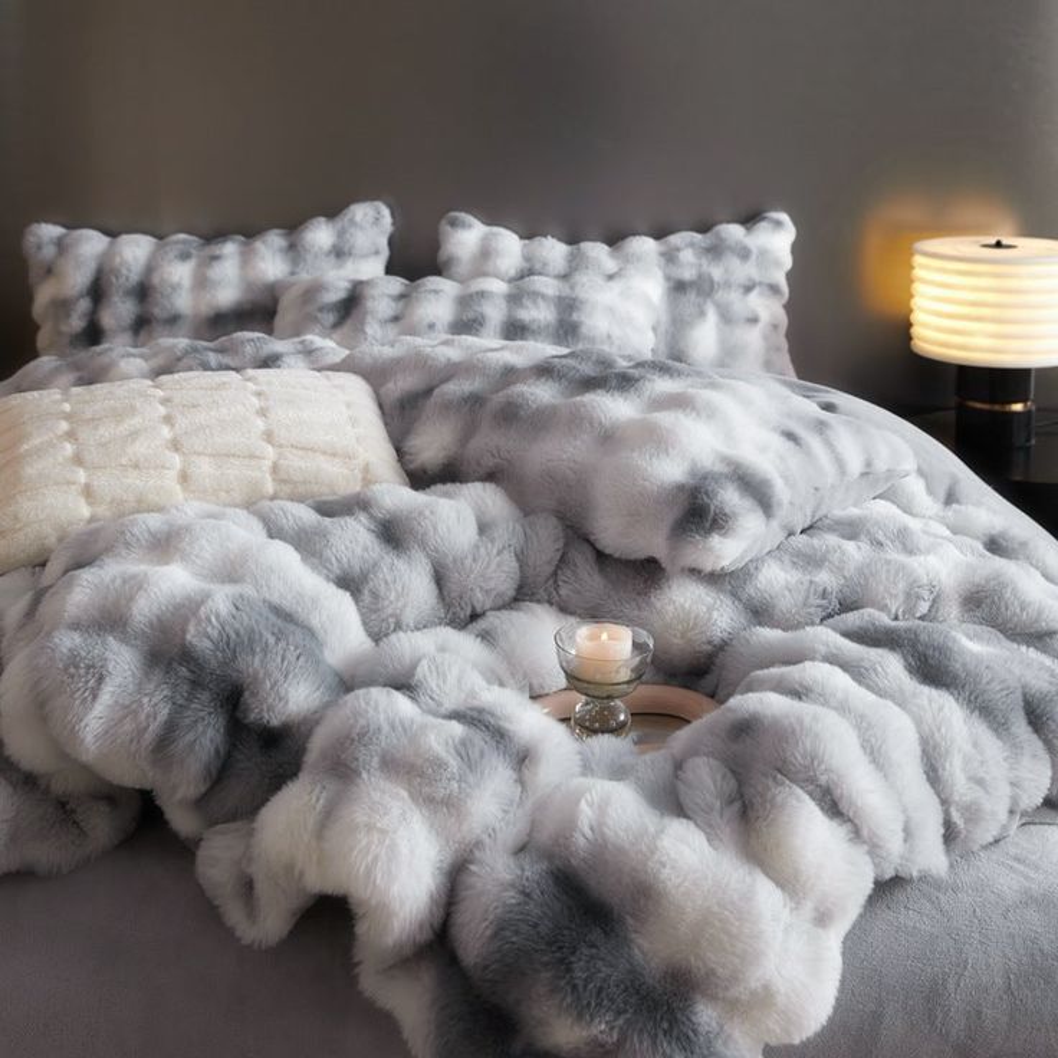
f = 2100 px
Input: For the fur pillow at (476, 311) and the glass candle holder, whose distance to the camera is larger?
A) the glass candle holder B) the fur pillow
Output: B
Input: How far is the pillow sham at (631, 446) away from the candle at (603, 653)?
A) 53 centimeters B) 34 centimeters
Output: B
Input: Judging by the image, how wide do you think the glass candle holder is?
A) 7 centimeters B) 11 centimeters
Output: B
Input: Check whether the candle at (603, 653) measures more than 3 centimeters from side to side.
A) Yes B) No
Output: A
